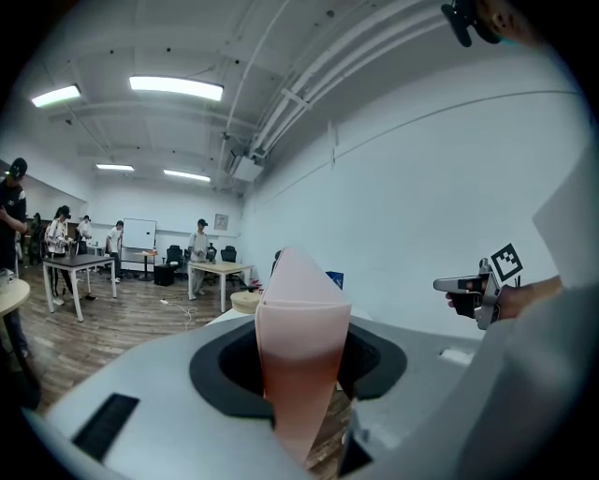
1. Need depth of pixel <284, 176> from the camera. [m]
2.352m
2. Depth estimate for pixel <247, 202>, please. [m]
4.513m
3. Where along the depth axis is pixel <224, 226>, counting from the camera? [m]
4.885m
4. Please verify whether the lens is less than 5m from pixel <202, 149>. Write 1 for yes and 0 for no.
1
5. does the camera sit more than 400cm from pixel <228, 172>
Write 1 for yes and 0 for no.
0
